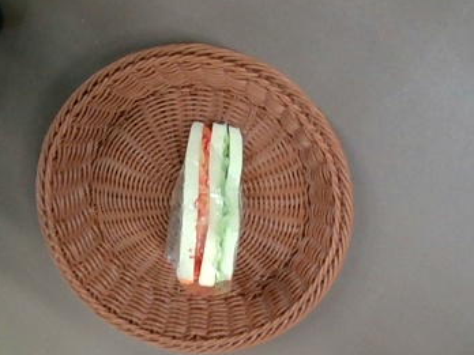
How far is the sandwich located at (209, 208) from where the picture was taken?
The sandwich located at (209, 208) sits about 44.5cm away.
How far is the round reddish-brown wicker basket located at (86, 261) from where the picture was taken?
The round reddish-brown wicker basket located at (86, 261) sits about 53.3cm away.
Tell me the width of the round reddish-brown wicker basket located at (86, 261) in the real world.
29.4cm wide.
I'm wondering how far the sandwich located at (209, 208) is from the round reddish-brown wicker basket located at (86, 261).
Best guess: 16.5cm.
